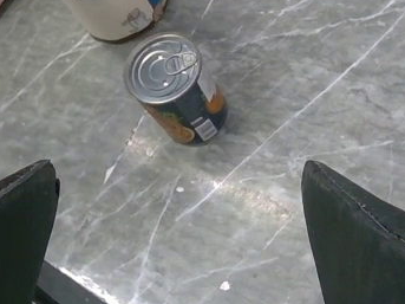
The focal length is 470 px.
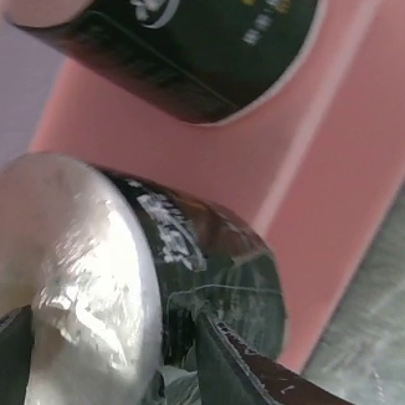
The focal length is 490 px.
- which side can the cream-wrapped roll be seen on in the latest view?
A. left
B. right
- A
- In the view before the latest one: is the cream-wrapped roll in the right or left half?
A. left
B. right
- A
